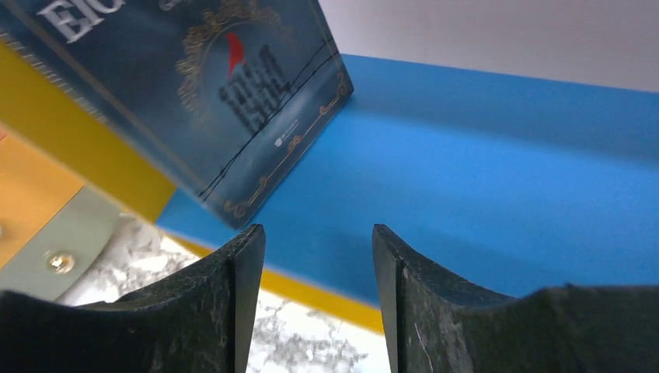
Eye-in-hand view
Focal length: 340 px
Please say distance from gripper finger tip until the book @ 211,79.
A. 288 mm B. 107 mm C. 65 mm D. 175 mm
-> B
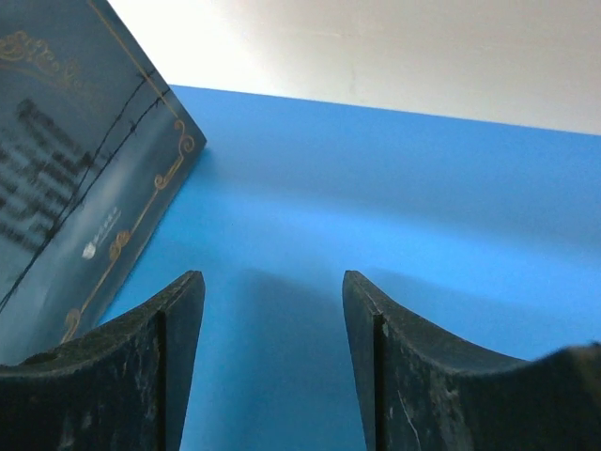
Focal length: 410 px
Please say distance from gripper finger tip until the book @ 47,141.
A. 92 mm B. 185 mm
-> A
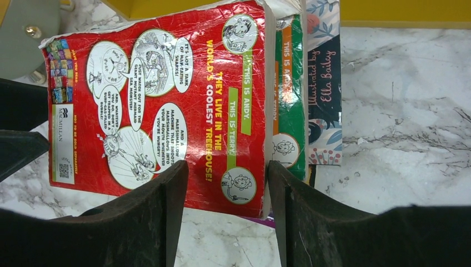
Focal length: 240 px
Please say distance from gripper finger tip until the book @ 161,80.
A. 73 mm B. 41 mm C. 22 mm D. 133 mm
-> A
